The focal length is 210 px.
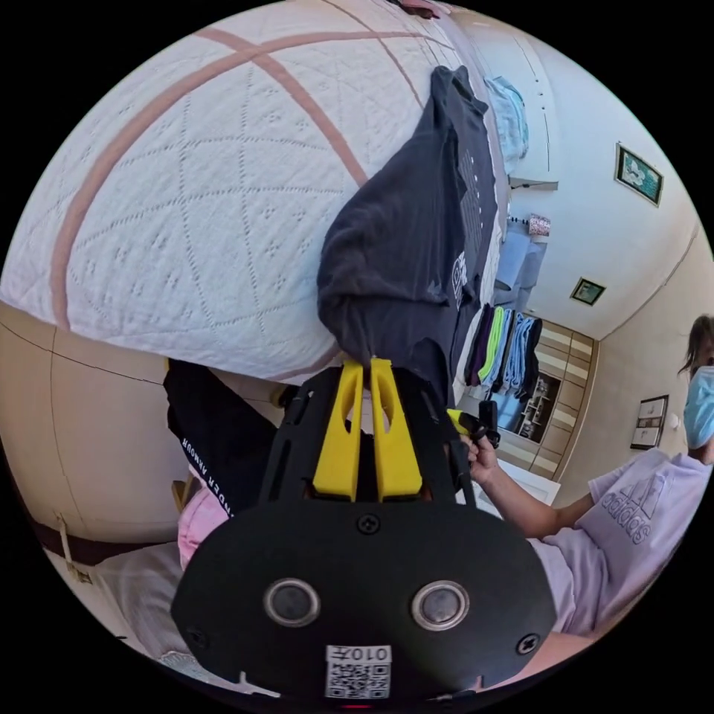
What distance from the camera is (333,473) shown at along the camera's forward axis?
6.6 centimetres

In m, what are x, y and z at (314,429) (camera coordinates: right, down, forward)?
(-0.018, 0.026, 0.080)

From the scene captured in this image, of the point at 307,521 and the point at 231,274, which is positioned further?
the point at 231,274

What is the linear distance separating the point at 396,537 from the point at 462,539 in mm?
19

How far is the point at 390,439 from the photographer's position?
0.076 m

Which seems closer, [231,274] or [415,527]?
[415,527]

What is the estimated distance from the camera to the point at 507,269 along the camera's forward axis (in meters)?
1.421

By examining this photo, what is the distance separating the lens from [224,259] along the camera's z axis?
0.074 meters

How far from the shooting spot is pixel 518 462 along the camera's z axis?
253.2cm

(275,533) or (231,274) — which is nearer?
(275,533)

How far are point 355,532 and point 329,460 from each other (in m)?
0.029

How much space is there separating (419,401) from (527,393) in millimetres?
864

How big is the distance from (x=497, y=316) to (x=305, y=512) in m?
0.949

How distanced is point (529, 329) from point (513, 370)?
0.613ft

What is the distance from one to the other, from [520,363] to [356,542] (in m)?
0.915

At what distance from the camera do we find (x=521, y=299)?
217.4cm

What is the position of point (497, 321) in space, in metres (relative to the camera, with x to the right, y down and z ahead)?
(0.574, -0.177, 0.745)

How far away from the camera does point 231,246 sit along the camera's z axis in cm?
7.2

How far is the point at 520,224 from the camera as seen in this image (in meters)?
1.326

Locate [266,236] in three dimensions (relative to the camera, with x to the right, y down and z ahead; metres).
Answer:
(-0.043, -0.059, 0.080)

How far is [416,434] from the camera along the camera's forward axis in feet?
0.256
